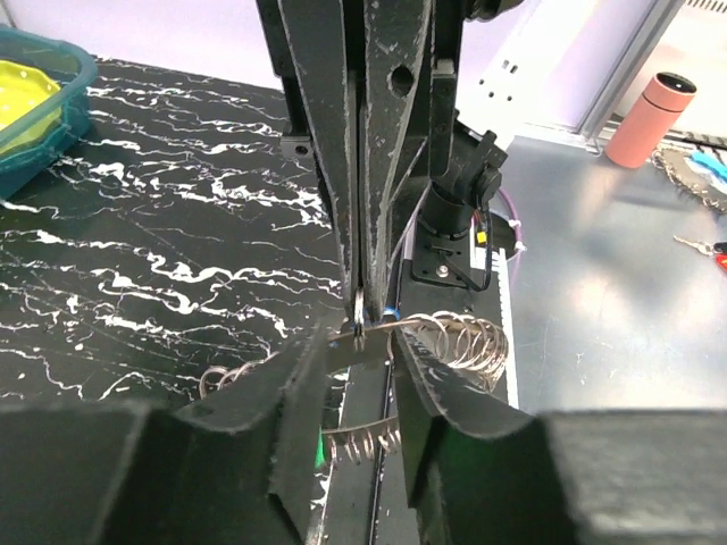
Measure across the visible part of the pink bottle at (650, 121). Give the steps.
True span ≈ 6.1 cm
Opposite edges: (632, 107), (665, 132)
Apparent span = √((665 − 632)² + (132 − 107)²) = 41 px
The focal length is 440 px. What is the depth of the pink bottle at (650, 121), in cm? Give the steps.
Depth = focal length × true span / apparent span = 440 × 6.1 / 41 = 65.5 cm
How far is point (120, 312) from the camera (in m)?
0.443
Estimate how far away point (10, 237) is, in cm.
48.0
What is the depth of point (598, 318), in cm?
52.2
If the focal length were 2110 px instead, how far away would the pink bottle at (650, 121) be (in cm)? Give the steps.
Depth = focal length × true span / apparent span = 2110 × 6.1 / 41 = 313.9 cm
